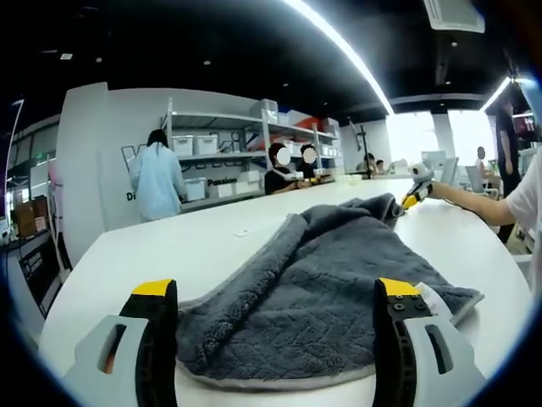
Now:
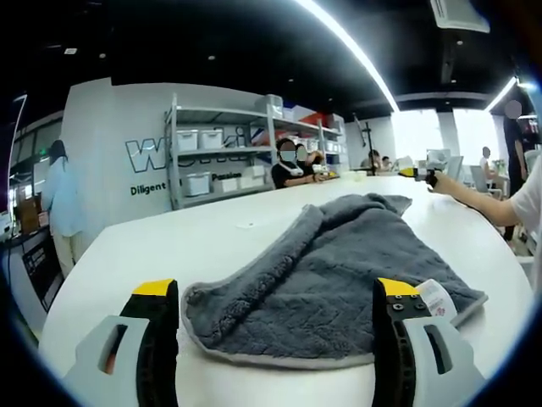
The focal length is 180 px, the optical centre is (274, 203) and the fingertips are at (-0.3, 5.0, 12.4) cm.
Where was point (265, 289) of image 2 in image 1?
[248, 308]
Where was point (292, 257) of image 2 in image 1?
[275, 272]
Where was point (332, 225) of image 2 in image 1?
[314, 233]
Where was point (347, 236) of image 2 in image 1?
[330, 245]
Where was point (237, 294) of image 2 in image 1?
[219, 315]
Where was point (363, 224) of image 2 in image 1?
[346, 232]
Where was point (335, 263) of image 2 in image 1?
[319, 272]
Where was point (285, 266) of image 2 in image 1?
[268, 282]
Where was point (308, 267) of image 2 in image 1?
[291, 279]
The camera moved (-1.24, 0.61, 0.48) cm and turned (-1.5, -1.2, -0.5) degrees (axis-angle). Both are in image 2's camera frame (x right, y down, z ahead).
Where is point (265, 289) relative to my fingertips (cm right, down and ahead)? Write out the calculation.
In image 1: (248, 308)
Lens distortion: too large to triangulate
Estimated depth ≈ 16.2 cm
Right of the camera ≈ -0.9 cm
Down from the camera ≈ 8.4 cm
Offset = (right, down, depth) − fingertips = (-0.9, 8.4, 16.2) − (-0.3, 5.0, 12.4) = (-0.6, 3.4, 3.8) cm
Between the fingers? no
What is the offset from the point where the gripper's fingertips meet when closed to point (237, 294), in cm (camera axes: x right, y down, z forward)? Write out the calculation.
In image 1: (219, 315)
Lens distortion: too large to triangulate
Estimated depth ≈ 14.5 cm
Right of the camera ≈ -3.3 cm
Down from the camera ≈ 8.1 cm
Offset = (right, down, depth) − fingertips = (-3.3, 8.1, 14.5) − (-0.3, 5.0, 12.4) = (-3.0, 3.1, 2.1) cm
Between the fingers? no
